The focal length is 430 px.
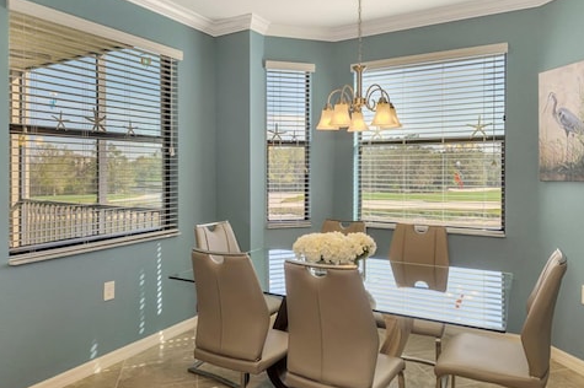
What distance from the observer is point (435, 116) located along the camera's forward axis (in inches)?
140

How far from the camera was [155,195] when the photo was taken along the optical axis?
3.38 m

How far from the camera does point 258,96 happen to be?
12.3ft

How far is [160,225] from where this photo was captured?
3.43 m

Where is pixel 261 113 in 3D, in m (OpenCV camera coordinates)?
(-0.27, -0.72, 3.80)

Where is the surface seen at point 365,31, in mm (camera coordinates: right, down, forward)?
(656, -1453, 3751)

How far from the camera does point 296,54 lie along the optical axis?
12.8 ft

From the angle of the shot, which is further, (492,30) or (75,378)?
(492,30)

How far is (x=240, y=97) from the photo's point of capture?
3703 mm

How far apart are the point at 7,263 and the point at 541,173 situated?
3.47 metres

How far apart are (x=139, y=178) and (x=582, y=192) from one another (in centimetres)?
308

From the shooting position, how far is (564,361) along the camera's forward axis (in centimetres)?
300

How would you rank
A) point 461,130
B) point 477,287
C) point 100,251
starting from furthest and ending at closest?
1. point 461,130
2. point 100,251
3. point 477,287

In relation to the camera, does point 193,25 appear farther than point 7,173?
Yes

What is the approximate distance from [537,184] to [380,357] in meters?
1.96

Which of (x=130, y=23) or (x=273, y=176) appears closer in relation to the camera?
(x=130, y=23)

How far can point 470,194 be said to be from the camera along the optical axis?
3.46 metres

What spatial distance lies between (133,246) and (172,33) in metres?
1.70

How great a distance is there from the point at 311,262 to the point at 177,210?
161cm

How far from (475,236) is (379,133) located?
1.16 m

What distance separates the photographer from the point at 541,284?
6.72 feet

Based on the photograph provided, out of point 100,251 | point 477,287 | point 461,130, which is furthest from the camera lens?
point 461,130

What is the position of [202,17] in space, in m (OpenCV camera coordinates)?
(-0.76, -1.50, 3.57)
